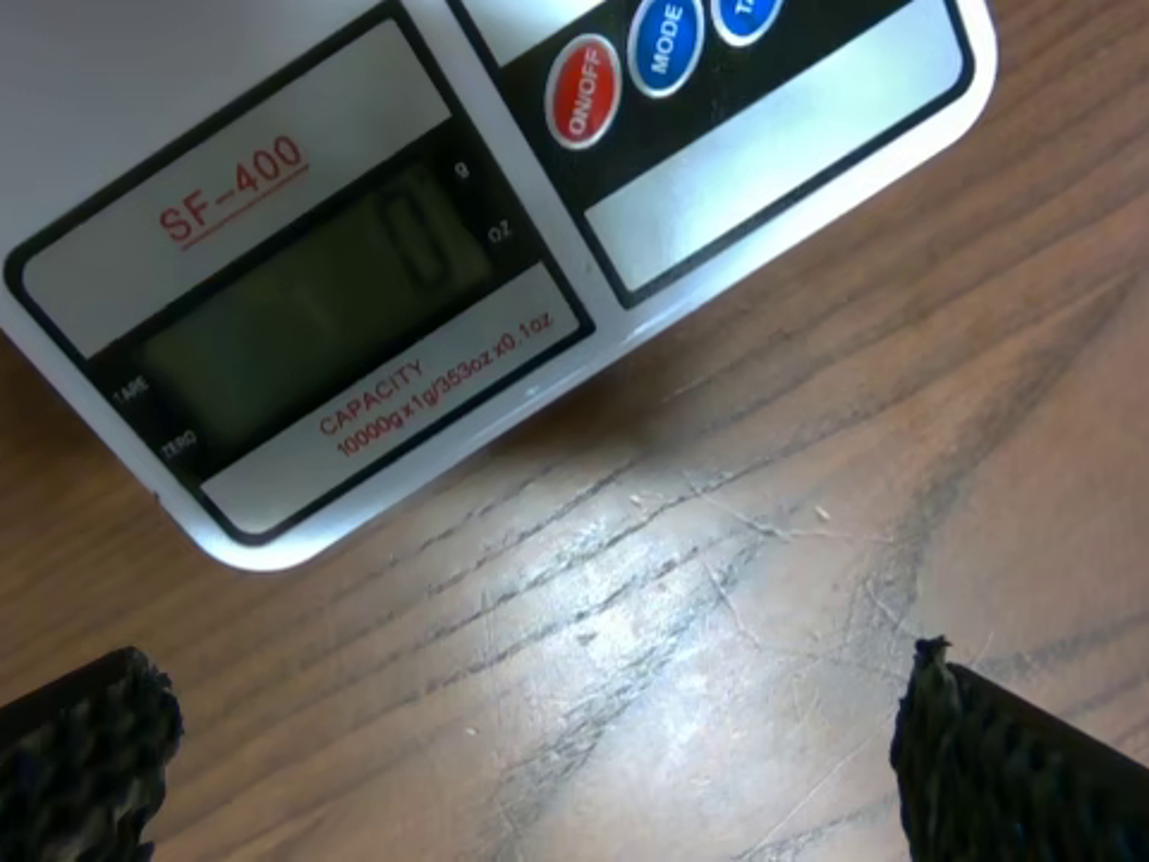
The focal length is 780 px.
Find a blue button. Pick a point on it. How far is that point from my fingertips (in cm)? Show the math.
Where the fingertips would meet: at (535, 707), depth: about 9.5 cm
Blue button: at (666, 44), depth: about 11.4 cm
Forward = object depth - fingertip depth = 11.4 - 9.5 = 1.9 cm
Right of the fingertips: about 1.9 cm
Down from the fingertips: about -9.1 cm
Straight-line distance = sqrt(forward^2 + right^2 + down^2) = sqrt(1.9^2 + 1.9^2 + (-9.1)^2) = 9.5 cm
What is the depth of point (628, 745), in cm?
16.0
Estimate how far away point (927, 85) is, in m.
0.123
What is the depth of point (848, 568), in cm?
15.7
